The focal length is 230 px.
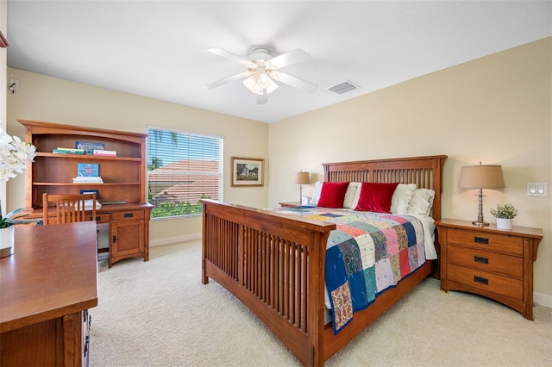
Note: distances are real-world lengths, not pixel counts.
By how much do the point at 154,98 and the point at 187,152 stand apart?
1041 millimetres

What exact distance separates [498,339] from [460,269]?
74 centimetres

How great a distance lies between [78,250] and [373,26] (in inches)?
106

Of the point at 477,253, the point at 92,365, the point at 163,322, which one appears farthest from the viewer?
the point at 477,253

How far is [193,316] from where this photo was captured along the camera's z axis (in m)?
2.04

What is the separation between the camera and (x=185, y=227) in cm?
440

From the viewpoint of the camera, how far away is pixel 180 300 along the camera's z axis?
2307 millimetres

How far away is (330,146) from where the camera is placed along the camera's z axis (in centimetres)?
427

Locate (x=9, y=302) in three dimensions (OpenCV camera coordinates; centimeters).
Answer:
(-71, 32, 62)

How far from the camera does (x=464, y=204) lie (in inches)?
109

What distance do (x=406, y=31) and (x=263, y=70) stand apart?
4.54 feet

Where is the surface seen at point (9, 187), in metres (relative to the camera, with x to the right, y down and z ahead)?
(-3.37, 0.05, 2.96)

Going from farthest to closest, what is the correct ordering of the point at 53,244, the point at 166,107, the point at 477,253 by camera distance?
1. the point at 166,107
2. the point at 477,253
3. the point at 53,244

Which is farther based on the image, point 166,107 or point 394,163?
point 166,107

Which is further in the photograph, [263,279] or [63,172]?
[63,172]

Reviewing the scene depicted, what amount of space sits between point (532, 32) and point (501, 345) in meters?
2.75

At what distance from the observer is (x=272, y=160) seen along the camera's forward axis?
5.54m

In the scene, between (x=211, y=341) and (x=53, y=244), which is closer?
(x=53, y=244)

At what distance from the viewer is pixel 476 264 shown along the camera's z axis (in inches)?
91.4

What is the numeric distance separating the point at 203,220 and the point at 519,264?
3.11 metres

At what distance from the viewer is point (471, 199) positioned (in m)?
2.71

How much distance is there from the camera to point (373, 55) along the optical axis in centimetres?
259

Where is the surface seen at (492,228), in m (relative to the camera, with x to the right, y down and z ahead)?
(2.07, 0.43, 2.24)
